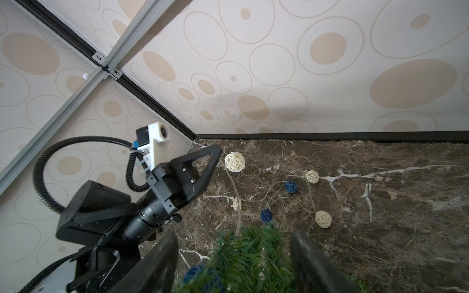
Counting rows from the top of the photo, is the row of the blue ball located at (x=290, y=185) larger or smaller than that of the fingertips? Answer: smaller
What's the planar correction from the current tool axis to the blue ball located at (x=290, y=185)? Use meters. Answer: 0.142 right, 0.183 down
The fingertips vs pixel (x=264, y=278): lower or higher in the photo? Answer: higher
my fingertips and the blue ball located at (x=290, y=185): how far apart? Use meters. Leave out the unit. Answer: 0.356
